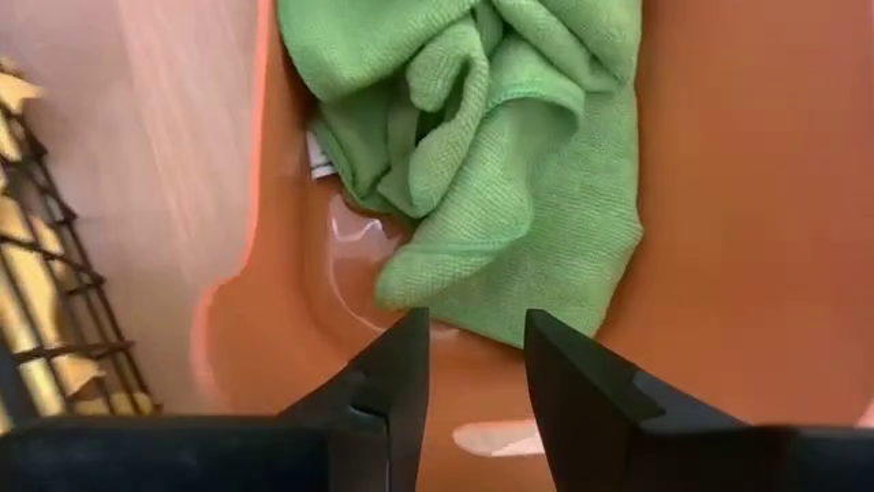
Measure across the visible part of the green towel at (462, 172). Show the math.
Physical size ≈ 13.1 cm
Opposite edges: (340, 172), (637, 172)
Size in pixels = 637 - 340 = 297 px
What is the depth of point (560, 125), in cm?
17.7
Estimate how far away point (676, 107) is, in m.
0.19
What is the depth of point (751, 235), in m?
0.17
